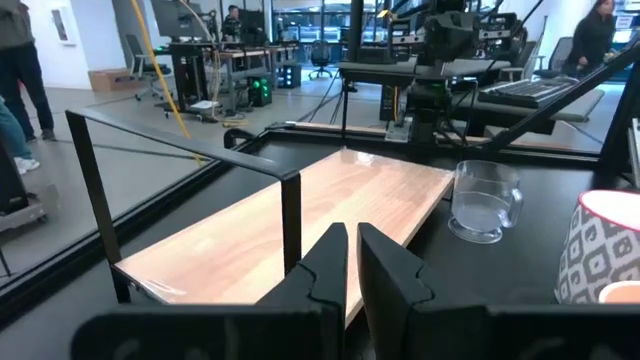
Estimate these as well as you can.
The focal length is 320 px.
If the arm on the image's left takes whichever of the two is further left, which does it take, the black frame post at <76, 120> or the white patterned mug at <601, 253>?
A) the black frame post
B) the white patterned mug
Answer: A) the black frame post
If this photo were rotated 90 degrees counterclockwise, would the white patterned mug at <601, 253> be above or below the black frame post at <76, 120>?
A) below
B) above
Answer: B) above
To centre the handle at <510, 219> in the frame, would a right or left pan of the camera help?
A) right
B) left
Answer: A) right
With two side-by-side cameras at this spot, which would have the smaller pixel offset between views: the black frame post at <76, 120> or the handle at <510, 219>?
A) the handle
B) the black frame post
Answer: A) the handle
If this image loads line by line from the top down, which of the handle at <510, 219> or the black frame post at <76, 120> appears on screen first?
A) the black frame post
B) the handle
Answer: A) the black frame post
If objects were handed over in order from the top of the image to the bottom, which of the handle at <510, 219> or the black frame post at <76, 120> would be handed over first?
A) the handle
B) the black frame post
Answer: B) the black frame post
